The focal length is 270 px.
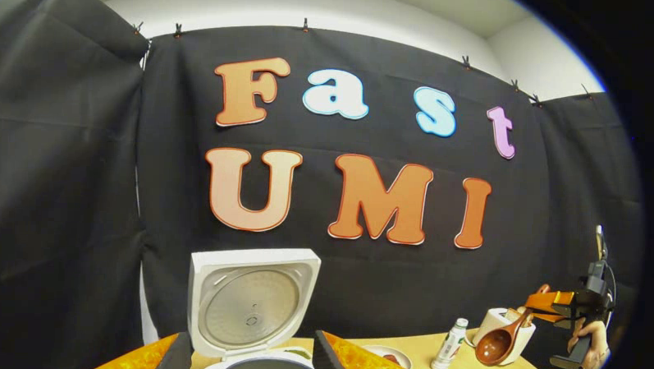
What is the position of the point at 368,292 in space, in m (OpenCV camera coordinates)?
(0.167, 0.426, 0.866)

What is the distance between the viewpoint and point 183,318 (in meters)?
0.77

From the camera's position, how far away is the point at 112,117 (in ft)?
2.07

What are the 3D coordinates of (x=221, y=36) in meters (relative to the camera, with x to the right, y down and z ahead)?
(-0.367, -0.733, 0.884)

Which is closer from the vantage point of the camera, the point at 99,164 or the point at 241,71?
the point at 99,164

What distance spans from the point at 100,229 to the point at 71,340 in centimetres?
40.2

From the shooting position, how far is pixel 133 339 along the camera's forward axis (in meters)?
0.60

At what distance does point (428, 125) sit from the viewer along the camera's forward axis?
0.96 metres

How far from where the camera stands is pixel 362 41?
98.2cm

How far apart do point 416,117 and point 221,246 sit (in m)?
0.92

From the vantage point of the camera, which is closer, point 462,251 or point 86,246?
point 86,246

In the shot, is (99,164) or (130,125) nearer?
(99,164)

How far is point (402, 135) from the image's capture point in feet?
3.09

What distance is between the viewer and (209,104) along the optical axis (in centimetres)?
84.7

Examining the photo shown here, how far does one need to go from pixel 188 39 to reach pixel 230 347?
1245 mm

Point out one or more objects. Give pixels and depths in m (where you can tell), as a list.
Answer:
- small dish (386, 356)
- white holder (501, 327)
- small bottle (450, 344): 0.569 m

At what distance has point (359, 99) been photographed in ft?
3.07

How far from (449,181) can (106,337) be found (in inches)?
53.84
